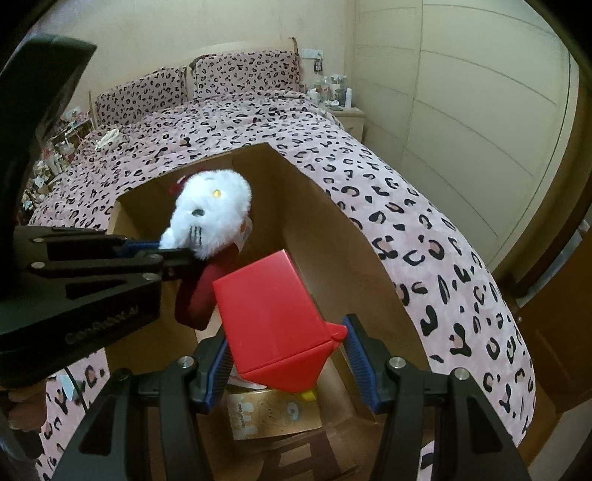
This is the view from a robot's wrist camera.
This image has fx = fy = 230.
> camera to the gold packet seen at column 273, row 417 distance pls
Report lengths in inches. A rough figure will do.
Approximately 6 in.
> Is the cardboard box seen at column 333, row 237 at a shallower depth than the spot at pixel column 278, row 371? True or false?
False
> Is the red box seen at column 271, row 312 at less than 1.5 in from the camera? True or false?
False
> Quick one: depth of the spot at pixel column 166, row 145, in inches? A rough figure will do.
Estimated at 26 in.
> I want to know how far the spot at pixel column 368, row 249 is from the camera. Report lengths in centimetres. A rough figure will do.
About 12 cm.
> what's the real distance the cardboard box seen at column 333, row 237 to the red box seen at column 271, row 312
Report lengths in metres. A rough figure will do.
Close to 0.08 m.
